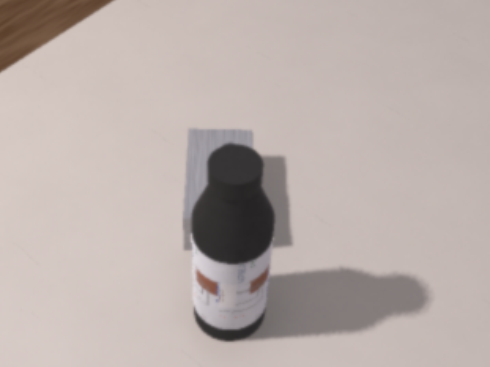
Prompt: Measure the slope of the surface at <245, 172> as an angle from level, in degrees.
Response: 1°

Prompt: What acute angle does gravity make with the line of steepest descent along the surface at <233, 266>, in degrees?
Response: 0°

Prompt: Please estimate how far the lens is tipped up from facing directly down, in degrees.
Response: 43°

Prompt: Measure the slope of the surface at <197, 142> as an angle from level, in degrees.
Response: 0°

